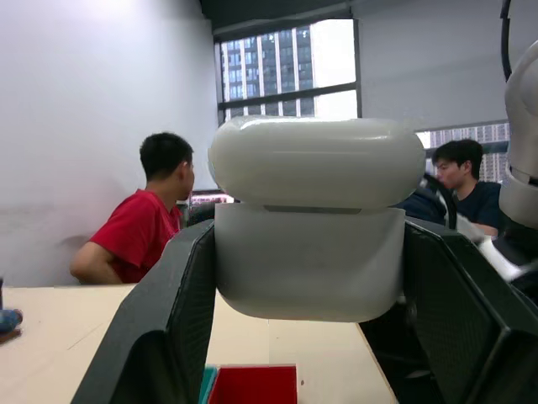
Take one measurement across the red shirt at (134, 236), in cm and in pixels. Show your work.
True size ≈ 23.1 cm
Edge pixels: (111, 265), (162, 203)
Size in the image = sqrt((162 - 111)^2 + (265 - 203)^2) = 80 px
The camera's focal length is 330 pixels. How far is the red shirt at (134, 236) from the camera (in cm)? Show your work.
Distance = focal length * true size / size in the image = 330 * 23.1 / 80 = 95.3 cm
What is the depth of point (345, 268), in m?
0.085
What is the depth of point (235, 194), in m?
0.083
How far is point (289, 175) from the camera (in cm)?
7.8
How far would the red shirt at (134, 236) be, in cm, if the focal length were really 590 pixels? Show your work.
Distance = focal length * true size / size in the image = 590 * 23.1 / 80 = 170.4 cm
